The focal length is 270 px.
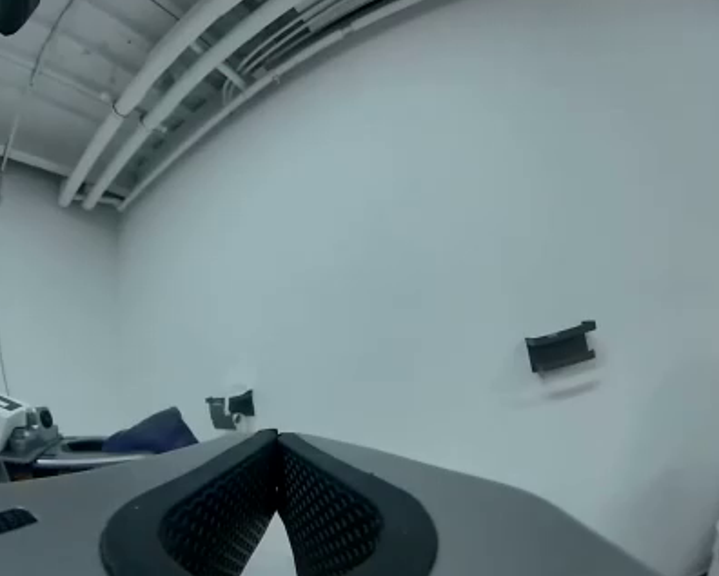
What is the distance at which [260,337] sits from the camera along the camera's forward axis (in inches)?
38.66

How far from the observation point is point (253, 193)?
1.105 meters

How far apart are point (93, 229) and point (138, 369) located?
109.2cm

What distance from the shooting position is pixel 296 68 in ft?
3.741

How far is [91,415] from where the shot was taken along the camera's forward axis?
99.5 cm

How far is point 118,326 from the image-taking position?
4.376ft

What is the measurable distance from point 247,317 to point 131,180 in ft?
5.489

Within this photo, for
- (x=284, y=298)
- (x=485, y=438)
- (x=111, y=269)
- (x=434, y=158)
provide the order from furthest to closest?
(x=111, y=269) → (x=284, y=298) → (x=434, y=158) → (x=485, y=438)

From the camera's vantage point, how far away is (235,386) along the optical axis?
0.916 m

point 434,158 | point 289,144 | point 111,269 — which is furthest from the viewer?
point 111,269

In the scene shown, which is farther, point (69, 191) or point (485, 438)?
point (69, 191)

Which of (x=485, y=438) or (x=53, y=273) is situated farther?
(x=53, y=273)

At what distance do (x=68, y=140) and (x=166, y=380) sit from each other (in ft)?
5.668

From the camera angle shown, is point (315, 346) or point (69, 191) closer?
point (315, 346)

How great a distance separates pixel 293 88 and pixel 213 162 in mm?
560

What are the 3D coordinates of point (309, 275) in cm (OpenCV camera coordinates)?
(-17.4, -4.6, 95.9)

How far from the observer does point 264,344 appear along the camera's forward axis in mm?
972

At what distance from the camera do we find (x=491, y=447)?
2.310 ft

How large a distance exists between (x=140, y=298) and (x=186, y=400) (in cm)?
72.2

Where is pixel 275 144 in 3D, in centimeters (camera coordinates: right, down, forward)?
(-34.7, -64.9, 110.6)

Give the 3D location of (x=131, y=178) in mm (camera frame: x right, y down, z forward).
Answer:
(-1688, -887, 1550)

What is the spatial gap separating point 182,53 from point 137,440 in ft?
5.918

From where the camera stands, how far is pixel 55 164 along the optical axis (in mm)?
931
